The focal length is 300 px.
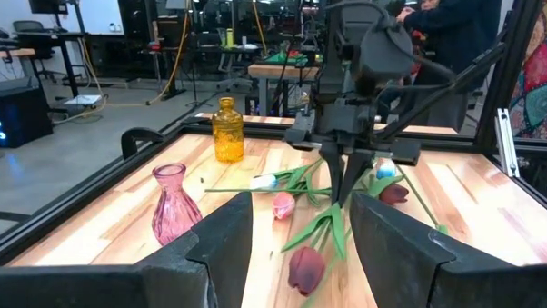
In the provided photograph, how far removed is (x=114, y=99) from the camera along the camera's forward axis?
448.6 centimetres

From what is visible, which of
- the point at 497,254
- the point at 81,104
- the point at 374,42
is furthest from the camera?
the point at 81,104

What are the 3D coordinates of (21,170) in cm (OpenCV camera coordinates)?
(-209.1, 13.5, 242.1)

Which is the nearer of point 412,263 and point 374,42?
point 412,263

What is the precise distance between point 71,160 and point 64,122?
122.1 cm

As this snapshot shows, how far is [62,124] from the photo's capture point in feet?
11.368

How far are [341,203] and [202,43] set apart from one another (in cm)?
435.5

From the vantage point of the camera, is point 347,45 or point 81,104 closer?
point 347,45

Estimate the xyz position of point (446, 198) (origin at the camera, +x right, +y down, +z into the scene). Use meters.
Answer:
(0.292, 0.075, 0.492)

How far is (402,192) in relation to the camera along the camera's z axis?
45.5cm

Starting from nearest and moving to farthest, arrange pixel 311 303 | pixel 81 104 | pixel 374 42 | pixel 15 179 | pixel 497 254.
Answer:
pixel 311 303, pixel 374 42, pixel 497 254, pixel 15 179, pixel 81 104

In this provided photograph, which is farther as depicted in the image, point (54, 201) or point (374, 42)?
point (54, 201)

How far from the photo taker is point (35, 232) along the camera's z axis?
0.389m

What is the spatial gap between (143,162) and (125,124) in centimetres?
328.7

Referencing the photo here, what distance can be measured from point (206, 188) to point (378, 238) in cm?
46.2

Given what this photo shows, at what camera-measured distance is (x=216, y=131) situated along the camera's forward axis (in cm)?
60.2

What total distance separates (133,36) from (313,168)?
533.1 cm

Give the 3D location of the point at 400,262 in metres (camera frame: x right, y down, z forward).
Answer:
(0.031, 0.027, 0.071)

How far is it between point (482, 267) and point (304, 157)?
1.927 feet

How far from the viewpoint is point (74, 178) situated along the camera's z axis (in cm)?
230.7

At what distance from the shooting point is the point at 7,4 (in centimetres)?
385.3

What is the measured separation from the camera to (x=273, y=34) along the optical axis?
14.517ft

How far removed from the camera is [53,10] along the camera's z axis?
3.300 metres
